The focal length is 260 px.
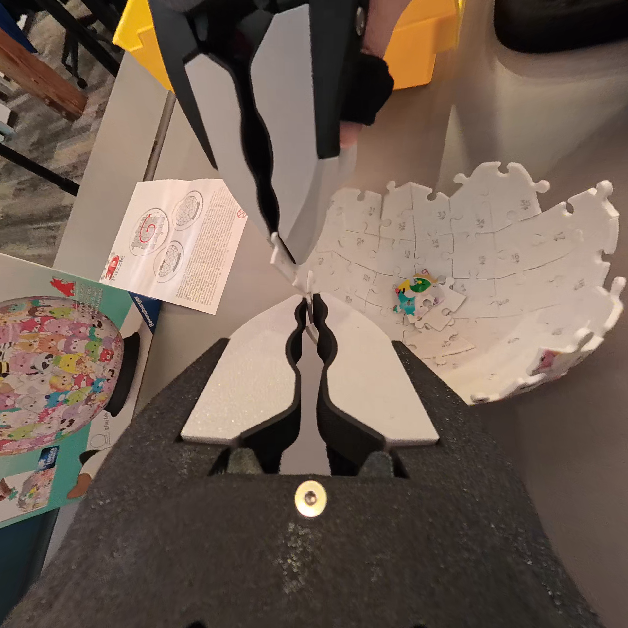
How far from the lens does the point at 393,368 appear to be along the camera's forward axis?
84mm

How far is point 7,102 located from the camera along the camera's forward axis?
2.927 metres

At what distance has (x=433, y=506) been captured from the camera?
49mm

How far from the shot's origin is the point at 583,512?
0.139 m

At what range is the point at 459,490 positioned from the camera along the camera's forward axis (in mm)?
54

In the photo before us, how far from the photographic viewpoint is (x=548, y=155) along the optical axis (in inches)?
7.18

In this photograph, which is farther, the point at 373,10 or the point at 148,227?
the point at 148,227

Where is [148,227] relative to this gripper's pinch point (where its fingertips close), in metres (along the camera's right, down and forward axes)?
(-0.207, -0.100, 0.186)

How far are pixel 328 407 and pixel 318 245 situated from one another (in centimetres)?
14.7

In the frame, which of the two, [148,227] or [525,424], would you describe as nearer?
[525,424]

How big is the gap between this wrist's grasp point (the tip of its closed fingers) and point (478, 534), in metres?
0.113

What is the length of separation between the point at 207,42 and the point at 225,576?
0.522 ft

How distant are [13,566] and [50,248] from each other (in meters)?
2.373

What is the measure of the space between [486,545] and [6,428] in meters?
0.291

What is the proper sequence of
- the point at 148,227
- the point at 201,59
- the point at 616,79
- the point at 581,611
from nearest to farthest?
the point at 581,611
the point at 201,59
the point at 616,79
the point at 148,227

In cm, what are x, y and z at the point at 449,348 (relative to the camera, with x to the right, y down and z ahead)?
(7.9, 2.0, 15.4)

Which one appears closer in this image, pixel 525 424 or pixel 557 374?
pixel 557 374

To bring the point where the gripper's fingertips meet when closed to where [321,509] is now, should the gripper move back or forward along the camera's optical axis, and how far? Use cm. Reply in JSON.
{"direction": "back", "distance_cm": 9.5}

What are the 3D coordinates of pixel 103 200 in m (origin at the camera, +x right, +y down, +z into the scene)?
(-0.309, -0.168, 0.388)

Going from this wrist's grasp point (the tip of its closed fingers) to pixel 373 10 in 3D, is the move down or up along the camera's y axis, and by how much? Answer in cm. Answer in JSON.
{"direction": "up", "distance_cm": 10.1}

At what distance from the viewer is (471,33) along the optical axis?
0.224 meters

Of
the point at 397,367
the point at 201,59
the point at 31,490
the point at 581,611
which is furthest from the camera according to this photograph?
the point at 31,490

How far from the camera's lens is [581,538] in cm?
13.7

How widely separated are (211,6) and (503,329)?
0.597ft

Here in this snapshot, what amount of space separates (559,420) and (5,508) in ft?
1.228

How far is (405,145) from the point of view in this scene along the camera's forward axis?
225 mm

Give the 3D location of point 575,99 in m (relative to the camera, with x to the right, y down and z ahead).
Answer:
(0.182, -0.149, 0.184)
